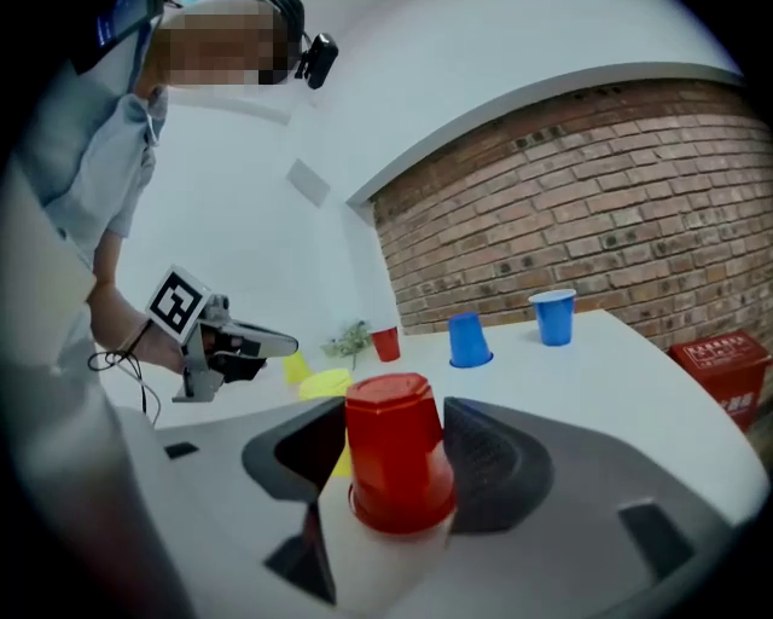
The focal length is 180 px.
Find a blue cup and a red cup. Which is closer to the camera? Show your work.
Blue cup: at (471, 351), depth ~ 25.5 cm
Red cup: at (401, 469), depth ~ 7.2 cm
Comparison: 7.2 < 25.5
Closer to the camera: red cup
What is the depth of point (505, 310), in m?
0.587
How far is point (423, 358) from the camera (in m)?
0.359
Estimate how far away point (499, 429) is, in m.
0.053
